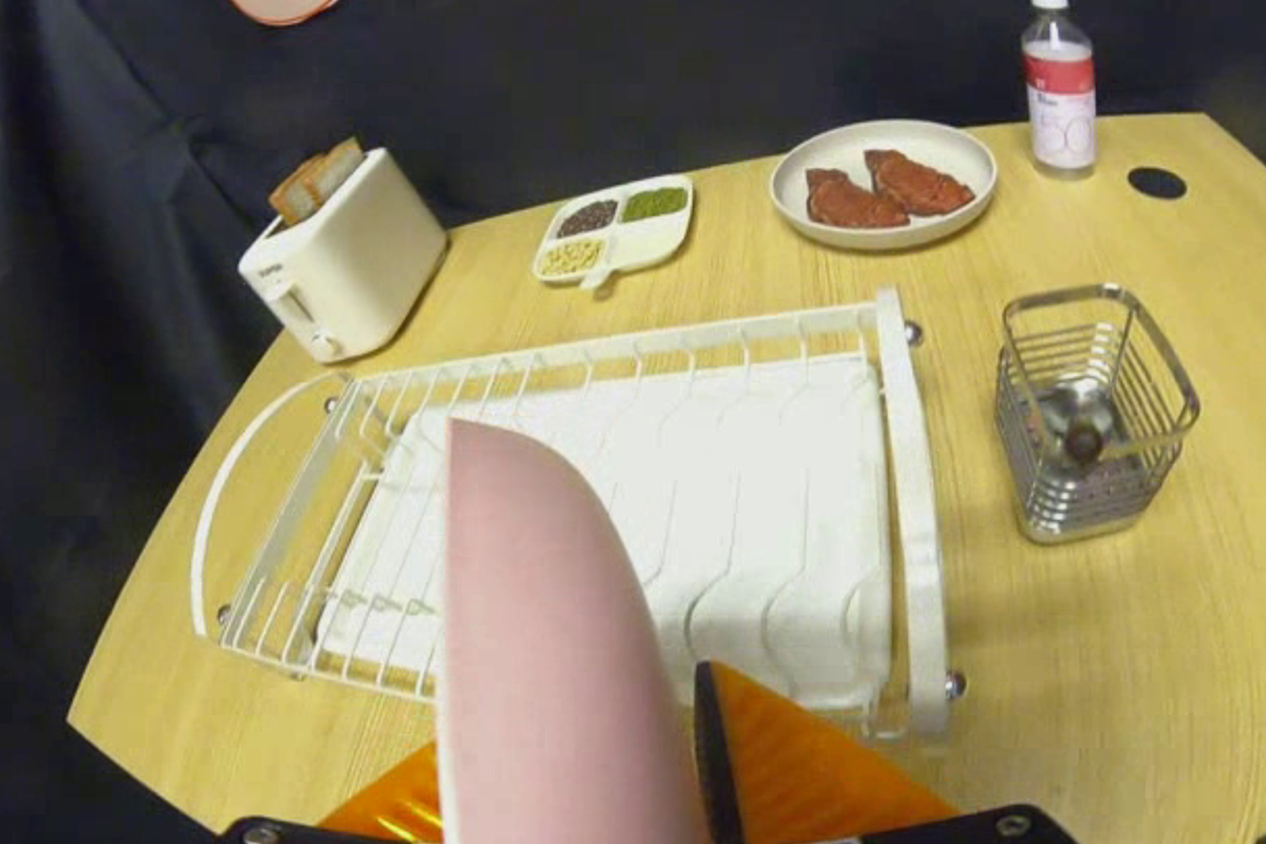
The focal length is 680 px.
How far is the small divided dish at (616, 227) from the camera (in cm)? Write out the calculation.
Physical size ≈ 16.7 cm
Opposite edges: (532, 259), (694, 205)
Apparent size = √((694 - 532)² + (259 - 205)²) = 171 px
Depth = focal length × physical size / apparent size = 680 × 16.7 / 171 = 66.4 cm
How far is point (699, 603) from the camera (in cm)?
33.6
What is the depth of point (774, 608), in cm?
31.8
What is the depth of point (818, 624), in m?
0.302
